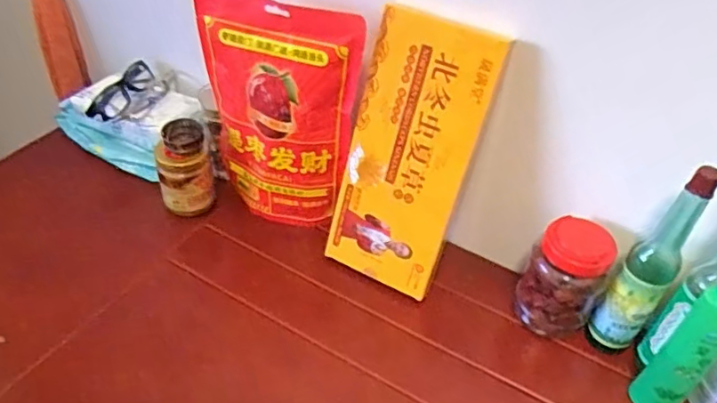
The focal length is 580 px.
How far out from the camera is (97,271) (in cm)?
72.4

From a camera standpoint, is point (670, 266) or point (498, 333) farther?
point (498, 333)

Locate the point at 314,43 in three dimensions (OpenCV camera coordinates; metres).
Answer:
(-0.046, -0.164, 0.617)

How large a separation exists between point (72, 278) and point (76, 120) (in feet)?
0.84

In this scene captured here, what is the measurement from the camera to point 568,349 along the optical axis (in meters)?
0.66

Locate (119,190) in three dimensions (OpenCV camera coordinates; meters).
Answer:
(-0.336, -0.014, 0.819)

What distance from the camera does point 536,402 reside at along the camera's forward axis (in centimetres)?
59.7

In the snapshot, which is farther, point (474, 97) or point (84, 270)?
point (84, 270)

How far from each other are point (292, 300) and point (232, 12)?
0.32m

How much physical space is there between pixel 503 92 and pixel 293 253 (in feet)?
1.02

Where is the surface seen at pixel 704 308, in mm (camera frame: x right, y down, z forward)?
(301, 93, 508)

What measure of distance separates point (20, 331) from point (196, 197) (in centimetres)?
25.1

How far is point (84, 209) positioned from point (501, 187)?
558 millimetres

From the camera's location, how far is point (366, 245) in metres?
0.69

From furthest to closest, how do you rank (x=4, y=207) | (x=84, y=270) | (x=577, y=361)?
(x=4, y=207), (x=84, y=270), (x=577, y=361)

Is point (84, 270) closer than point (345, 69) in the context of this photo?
No

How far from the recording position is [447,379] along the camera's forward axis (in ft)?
1.99

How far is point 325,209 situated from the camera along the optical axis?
74.5 cm

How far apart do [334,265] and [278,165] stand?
0.456 feet

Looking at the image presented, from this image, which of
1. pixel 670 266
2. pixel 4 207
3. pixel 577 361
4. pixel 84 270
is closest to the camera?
pixel 670 266

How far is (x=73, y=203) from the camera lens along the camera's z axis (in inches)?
31.85

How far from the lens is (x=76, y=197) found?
2.675 ft

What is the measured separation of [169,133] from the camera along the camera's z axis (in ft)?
2.40
